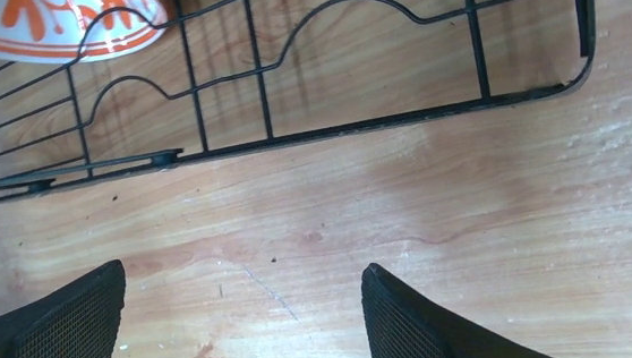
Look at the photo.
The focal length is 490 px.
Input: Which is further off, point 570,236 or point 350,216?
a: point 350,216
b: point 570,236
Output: a
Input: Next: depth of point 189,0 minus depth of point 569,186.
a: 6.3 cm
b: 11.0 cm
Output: a
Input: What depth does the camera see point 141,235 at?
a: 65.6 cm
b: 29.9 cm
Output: b
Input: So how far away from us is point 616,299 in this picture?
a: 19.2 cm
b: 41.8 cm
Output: a
